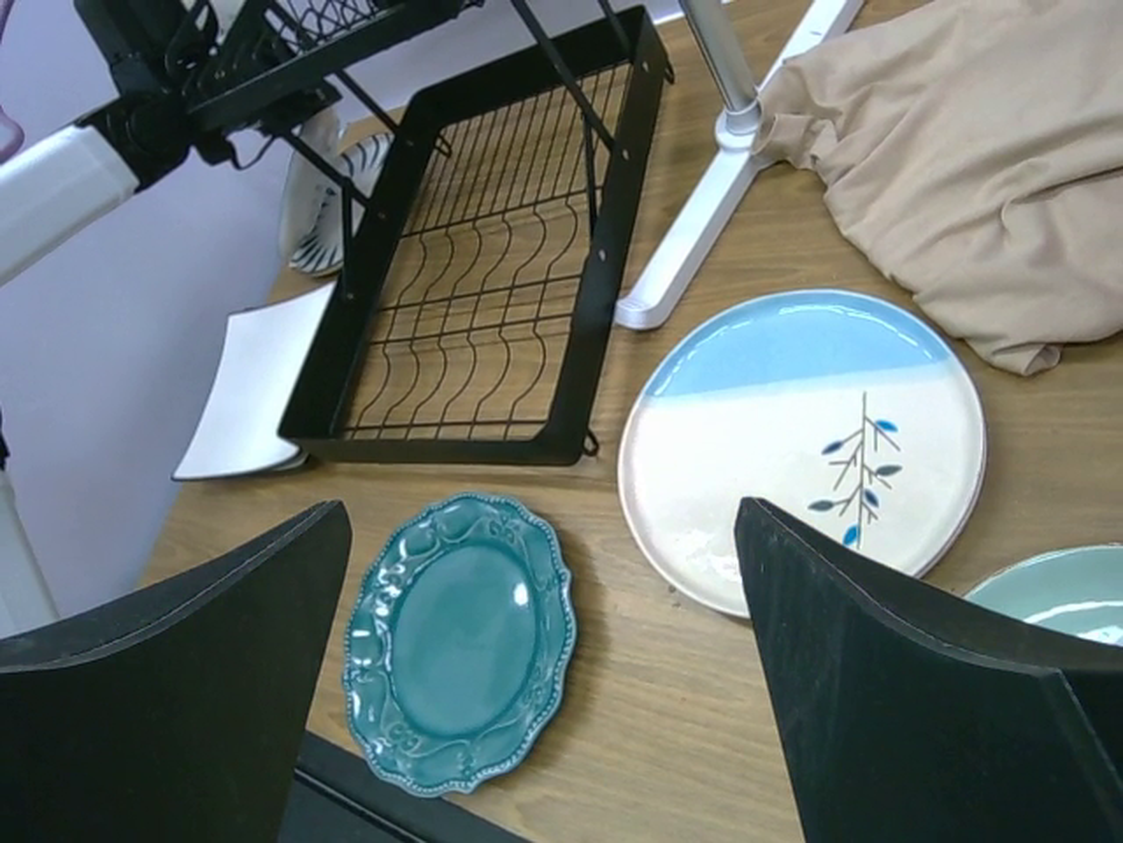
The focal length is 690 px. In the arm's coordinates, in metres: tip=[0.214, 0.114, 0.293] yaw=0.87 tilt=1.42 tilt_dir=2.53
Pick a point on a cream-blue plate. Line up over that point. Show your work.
Cream-blue plate: at (806, 448)
Where the gripper would land: (827, 685)
Gap right in the picture ≈ 0.013 m (measured in the arm's xy plane; from this camera angle, the point appears left of the landing spot)
Gap up in the picture ≈ 0.130 m
Picture right, in the arm's axes = (cos(yaw), sin(yaw)) = (cos(0.87), sin(0.87)) = (0.645, 0.764)
Picture up, in the arm's axes = (-sin(yaw), cos(yaw)) = (-0.764, 0.645)
Move = gap right * picture right + gap up * picture up = 0.013 * (0.645, 0.764) + 0.130 * (-0.764, 0.645) = (-0.091, 0.094) m
Goal = tip + move = (0.214, 0.114) + (-0.091, 0.094) = (0.123, 0.208) m
Distance to move = sqrt((-0.091)^2 + 0.094^2) = 0.131 m
Lined up already (within 0.02 m)? 0.131 >= 0.02, so no
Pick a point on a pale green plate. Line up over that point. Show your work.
Pale green plate: at (1062, 598)
Where the gripper would land: (827, 685)
Gap right in the picture ≈ 0.111 m
Gap up in the picture ≈ 0.028 m
Picture right, in the arm's axes = (cos(yaw), sin(yaw)) = (cos(0.87), sin(0.87)) = (0.645, 0.764)
Picture up, in the arm's axes = (-sin(yaw), cos(yaw)) = (-0.764, 0.645)
Move = gap right * picture right + gap up * picture up = 0.111 * (0.645, 0.764) + 0.028 * (-0.764, 0.645) = (0.050, 0.103) m
Goal = tip + move = (0.214, 0.114) + (0.050, 0.103) = (0.264, 0.217) m
Distance to move = sqrt(0.050^2 + 0.103^2) = 0.114 m
Lined up already (within 0.02 m)? 0.114 >= 0.02, so no
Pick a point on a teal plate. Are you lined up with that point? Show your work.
Teal plate: at (460, 636)
Where the gripper would land: (827, 685)
Gap right in the picture ≈ -0.246 m
Gap up in the picture ≈ 0.057 m
Picture right, in the arm's axes = (cos(yaw), sin(yaw)) = (cos(0.87), sin(0.87)) = (0.645, 0.764)
Picture up, in the arm's axes = (-sin(yaw), cos(yaw)) = (-0.764, 0.645)
Move = gap right * picture right + gap up * picture up = -0.246 * (0.645, 0.764) + 0.057 * (-0.764, 0.645) = (-0.202, -0.151) m
Goal = tip + move = (0.214, 0.114) + (-0.202, -0.151) = (0.012, -0.037) m
Distance to move = sqrt((-0.202)^2 + (-0.151)^2) = 0.252 m
Lined up (within 0.02 m)? 0.252 >= 0.02, so no
